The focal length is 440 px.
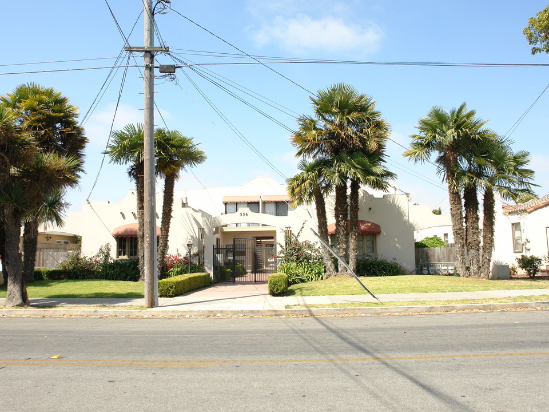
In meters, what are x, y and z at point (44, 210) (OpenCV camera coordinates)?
(-7.58, 0.14, 14.38)

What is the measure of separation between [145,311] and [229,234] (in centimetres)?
1907

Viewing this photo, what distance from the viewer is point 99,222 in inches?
933

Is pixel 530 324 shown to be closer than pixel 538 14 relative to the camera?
Yes

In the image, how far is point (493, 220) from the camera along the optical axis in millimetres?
19103

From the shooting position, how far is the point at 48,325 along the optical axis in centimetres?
1062

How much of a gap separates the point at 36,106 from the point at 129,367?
15597mm

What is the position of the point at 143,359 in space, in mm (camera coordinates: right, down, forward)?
(-2050, 2398, 6827)

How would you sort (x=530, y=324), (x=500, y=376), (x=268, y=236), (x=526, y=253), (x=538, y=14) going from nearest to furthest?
(x=500, y=376)
(x=530, y=324)
(x=538, y=14)
(x=526, y=253)
(x=268, y=236)

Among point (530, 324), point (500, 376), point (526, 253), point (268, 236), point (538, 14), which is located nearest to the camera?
point (500, 376)

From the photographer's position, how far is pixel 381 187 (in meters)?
18.9

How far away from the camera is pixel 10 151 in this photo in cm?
1254

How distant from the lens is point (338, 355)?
22.5ft

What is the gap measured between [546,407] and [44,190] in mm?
13806

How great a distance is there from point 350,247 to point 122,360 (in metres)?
13.8

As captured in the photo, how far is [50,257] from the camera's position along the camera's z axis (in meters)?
24.1

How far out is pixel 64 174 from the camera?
1358 centimetres

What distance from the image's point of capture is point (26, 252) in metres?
20.1

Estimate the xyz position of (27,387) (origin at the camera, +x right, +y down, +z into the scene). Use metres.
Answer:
(-3.09, 2.26, 5.45)

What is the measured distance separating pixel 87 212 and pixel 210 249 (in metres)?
7.33

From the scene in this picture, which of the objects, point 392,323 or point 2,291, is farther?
point 2,291

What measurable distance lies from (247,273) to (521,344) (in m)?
20.5

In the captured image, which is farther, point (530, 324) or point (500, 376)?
point (530, 324)
